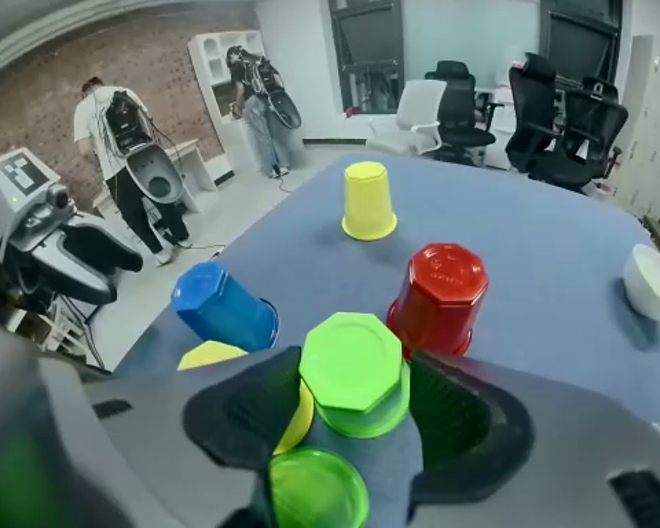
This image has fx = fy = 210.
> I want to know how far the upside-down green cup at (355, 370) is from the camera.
8.5 centimetres
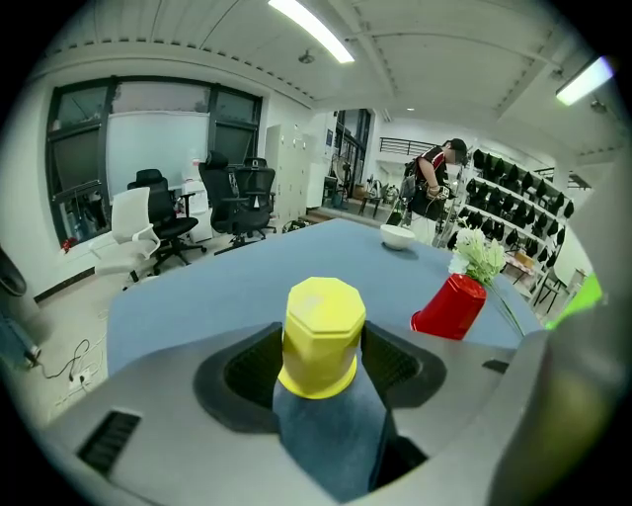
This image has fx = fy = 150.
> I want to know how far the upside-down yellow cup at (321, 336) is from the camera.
8.5 centimetres
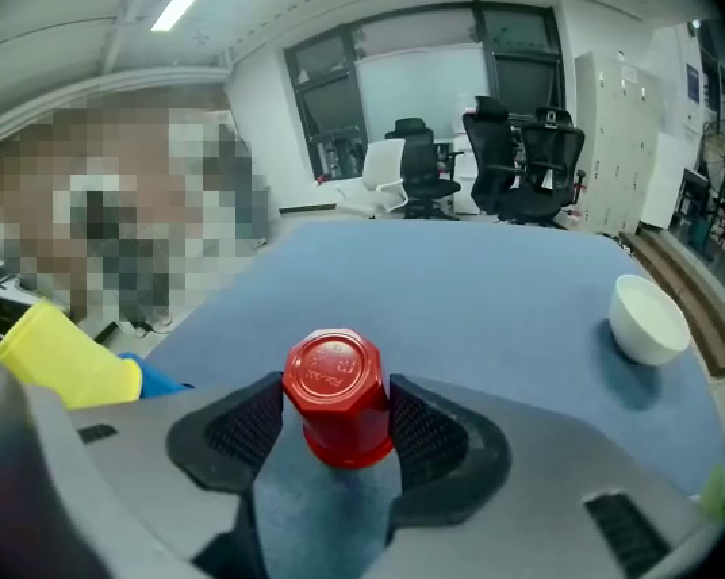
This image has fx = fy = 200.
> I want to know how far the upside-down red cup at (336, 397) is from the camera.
8.1 centimetres
